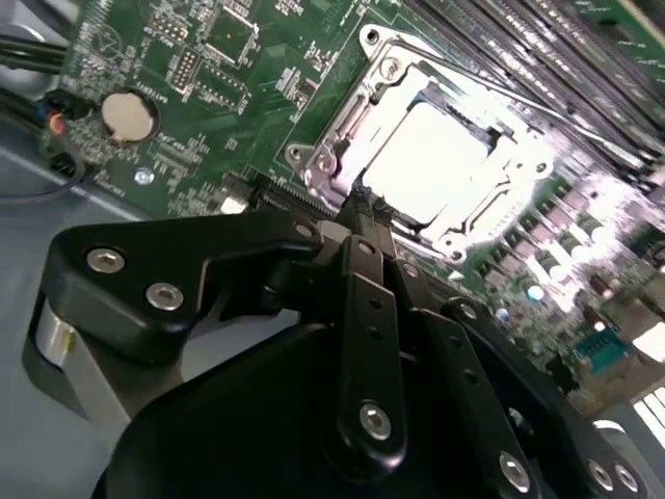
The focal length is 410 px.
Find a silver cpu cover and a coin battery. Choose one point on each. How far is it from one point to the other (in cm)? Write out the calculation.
Silver cpu cover: pixel (349, 126), depth: about 16.8 cm
Coin battery: pixel (126, 114), depth: about 16.6 cm
Difference in the image plane: about 9.1 cm
Depth difference = 16.8 - 16.6 = 0.2 cm
Total distance = sqrt(difference in the image plane^2 + depth difference^2) = sqrt(9.1^2 + 0.2^2) = 9.1 cm
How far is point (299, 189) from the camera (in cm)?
18.9
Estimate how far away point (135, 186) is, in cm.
18.8
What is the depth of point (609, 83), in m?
0.163
